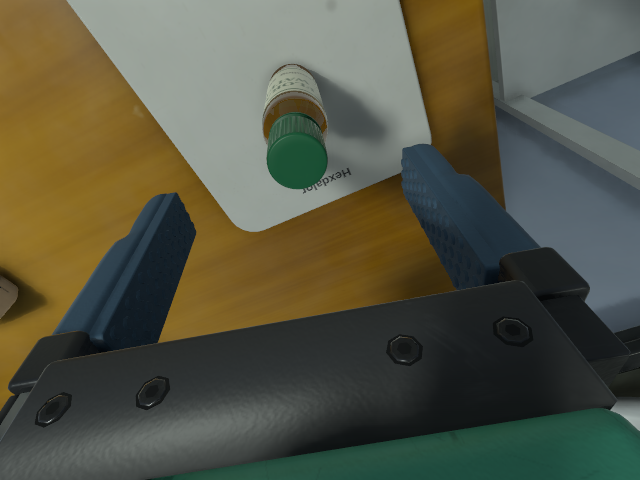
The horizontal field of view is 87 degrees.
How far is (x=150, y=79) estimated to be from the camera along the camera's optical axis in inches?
8.29

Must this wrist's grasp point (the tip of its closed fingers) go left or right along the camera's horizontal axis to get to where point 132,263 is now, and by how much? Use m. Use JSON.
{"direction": "left", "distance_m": 0.039}

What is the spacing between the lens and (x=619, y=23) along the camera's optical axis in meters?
0.72

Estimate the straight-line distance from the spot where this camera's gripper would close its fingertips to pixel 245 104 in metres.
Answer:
0.13

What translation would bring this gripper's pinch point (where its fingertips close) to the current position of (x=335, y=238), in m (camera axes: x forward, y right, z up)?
(0.201, 0.024, -0.016)

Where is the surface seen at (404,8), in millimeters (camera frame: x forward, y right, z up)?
(214, 53, 146)

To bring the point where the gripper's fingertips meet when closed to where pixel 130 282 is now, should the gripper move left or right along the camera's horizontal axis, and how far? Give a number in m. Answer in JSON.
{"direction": "left", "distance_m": 0.036}

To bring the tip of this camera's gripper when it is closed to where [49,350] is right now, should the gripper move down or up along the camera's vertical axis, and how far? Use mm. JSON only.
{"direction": "down", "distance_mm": 38}

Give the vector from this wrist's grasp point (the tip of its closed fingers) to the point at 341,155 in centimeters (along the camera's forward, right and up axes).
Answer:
(13.2, 2.5, 4.6)

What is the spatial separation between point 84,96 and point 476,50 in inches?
10.60

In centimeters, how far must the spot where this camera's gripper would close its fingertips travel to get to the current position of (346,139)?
13.9

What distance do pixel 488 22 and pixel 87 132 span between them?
1015 mm

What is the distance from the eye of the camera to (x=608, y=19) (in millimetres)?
714

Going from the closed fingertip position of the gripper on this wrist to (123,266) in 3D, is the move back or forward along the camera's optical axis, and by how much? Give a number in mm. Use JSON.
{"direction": "back", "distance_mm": 35}

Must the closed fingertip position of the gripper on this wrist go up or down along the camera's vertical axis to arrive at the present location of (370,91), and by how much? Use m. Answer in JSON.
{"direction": "up", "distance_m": 0.082}

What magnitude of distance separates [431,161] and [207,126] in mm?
179

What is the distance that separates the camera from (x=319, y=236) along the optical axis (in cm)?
31.8

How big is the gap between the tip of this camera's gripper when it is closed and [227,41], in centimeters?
13.8

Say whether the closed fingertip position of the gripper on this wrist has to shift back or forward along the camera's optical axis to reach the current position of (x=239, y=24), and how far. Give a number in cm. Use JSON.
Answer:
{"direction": "forward", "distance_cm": 7.7}

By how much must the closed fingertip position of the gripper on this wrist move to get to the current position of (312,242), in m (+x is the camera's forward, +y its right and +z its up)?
(0.202, 0.002, -0.019)
